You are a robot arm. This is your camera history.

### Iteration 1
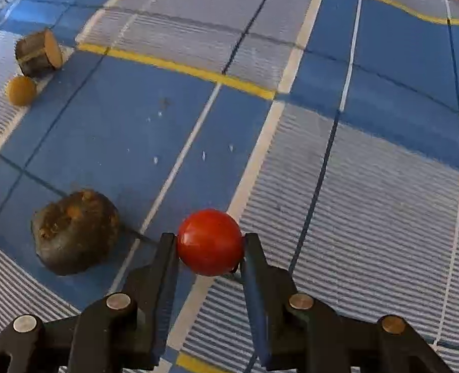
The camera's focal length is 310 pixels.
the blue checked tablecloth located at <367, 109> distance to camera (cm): 18.0
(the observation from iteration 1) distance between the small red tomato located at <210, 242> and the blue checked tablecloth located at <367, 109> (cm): 13.5

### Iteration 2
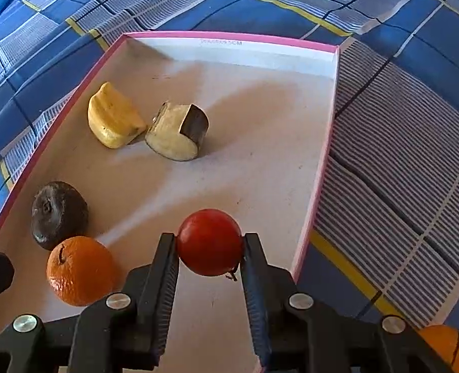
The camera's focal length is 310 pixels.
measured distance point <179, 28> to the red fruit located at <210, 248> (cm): 24.9
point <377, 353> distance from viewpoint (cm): 6.7

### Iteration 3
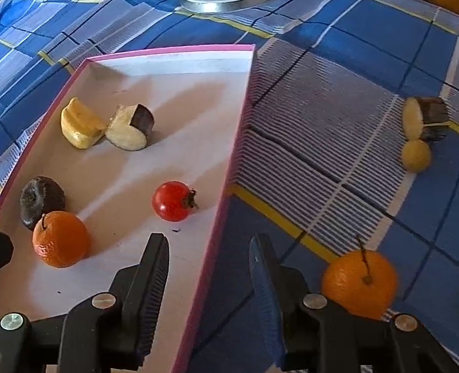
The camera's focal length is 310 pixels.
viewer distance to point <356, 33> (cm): 27.6
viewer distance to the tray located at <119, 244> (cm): 20.3
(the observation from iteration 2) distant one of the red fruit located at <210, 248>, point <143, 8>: point <143, 8>
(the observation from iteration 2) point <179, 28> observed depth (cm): 27.8

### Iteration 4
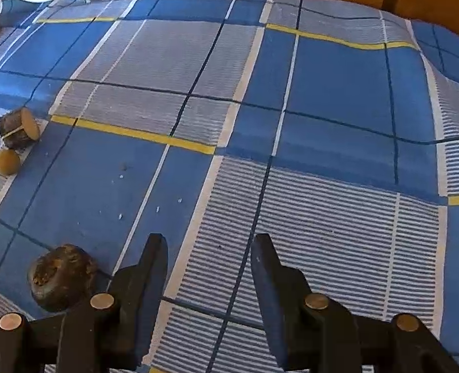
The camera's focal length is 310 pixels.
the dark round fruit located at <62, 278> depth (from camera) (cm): 15.8
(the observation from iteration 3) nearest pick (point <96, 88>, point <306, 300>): point <306, 300>

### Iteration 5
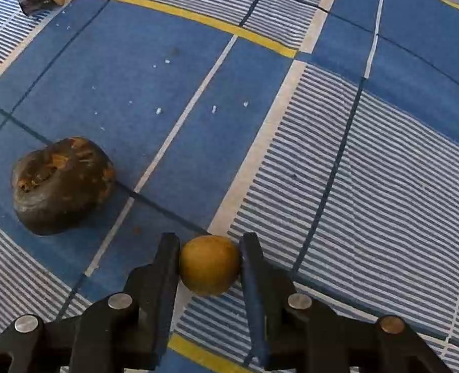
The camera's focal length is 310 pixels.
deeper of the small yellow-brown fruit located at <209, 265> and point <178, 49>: point <178, 49>
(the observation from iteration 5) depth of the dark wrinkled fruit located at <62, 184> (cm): 10.5

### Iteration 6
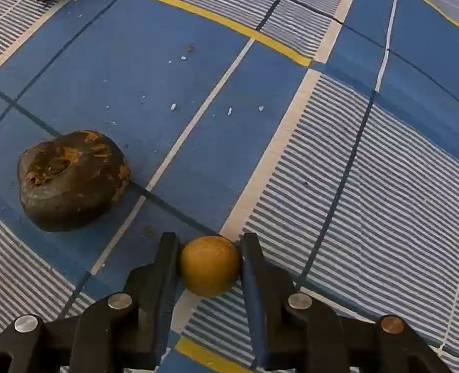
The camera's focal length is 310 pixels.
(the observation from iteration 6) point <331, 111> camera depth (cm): 15.4
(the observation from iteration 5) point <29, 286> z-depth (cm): 11.7
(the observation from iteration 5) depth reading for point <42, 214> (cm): 10.1
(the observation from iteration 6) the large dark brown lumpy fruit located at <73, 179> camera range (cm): 10.2
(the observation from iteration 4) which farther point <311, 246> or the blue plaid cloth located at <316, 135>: blue plaid cloth located at <316, 135>
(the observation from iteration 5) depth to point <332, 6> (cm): 17.5
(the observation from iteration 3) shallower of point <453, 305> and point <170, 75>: point <453, 305>
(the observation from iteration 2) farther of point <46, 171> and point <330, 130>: point <46, 171>
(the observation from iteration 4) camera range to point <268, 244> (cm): 11.6
